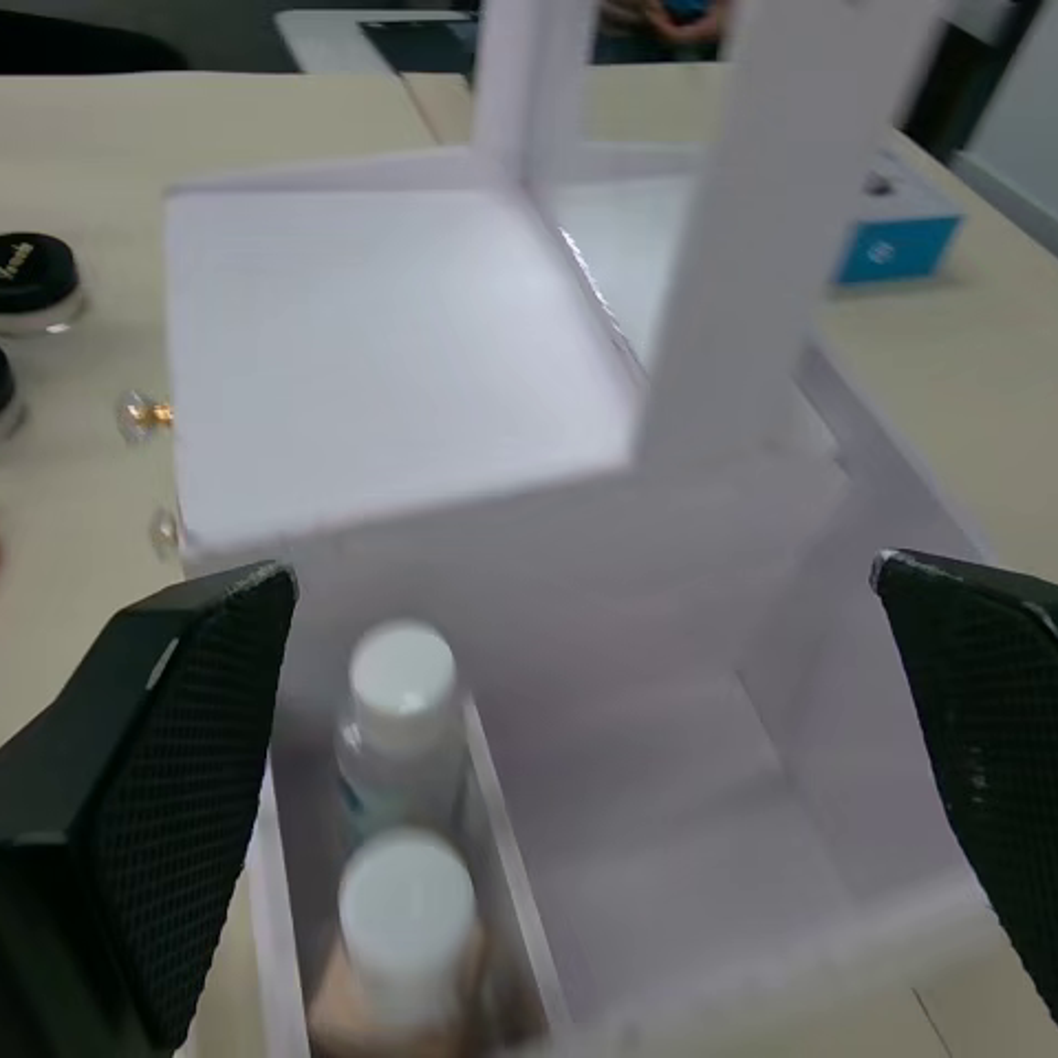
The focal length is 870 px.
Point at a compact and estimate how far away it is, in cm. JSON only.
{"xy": [16, 276], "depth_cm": 39.7}
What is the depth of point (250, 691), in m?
0.09
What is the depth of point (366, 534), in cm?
20.6
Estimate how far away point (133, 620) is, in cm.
7.5
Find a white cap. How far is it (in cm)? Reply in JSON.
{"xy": [404, 893], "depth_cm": 15.2}
